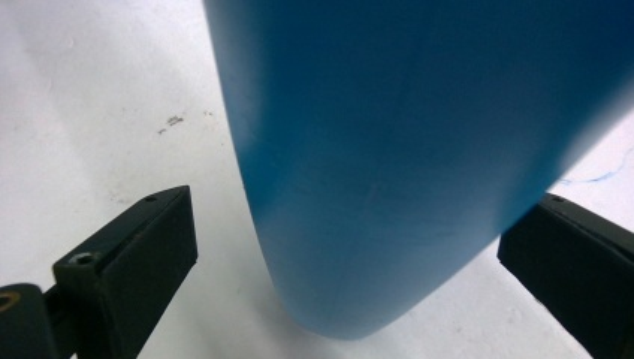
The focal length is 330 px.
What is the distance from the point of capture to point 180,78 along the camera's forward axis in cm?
20.9

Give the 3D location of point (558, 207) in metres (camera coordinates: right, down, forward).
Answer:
(0.059, 0.007, 0.079)

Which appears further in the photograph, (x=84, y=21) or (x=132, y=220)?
(x=84, y=21)

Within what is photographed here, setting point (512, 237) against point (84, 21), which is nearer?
point (512, 237)

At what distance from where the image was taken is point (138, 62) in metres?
0.216

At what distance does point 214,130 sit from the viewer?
18.9cm

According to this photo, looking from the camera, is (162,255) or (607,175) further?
(607,175)

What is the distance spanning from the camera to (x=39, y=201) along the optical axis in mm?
166

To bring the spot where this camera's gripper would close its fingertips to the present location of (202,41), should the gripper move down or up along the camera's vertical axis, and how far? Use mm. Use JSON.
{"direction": "up", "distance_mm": 103}

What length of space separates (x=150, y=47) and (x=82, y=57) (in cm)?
4.4

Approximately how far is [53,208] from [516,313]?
0.228 metres

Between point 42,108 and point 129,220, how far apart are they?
0.181m

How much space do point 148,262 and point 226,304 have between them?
8.1cm

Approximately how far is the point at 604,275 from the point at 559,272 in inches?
0.42

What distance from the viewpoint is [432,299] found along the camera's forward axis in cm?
14.6

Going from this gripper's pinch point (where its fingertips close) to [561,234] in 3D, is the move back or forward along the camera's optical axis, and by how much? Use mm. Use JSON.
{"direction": "back", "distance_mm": 39}

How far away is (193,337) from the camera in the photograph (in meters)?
0.137

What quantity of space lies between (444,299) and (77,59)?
0.267m

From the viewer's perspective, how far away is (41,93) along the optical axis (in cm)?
20.1

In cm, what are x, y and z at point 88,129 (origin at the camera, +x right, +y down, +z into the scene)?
(-13.3, -2.9, 18.9)

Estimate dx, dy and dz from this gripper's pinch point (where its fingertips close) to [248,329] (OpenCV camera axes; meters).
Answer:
(-0.038, 0.058, 0.026)

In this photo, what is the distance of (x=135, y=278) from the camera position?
0.066 m

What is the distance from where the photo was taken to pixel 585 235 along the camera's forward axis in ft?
0.225

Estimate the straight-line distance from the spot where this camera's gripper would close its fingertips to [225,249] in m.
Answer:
0.073

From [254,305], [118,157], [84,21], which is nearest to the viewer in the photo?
[254,305]

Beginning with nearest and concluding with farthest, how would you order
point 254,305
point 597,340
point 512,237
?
point 597,340
point 512,237
point 254,305

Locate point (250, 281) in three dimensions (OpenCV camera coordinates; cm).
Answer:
(-3.0, 4.7, 14.8)
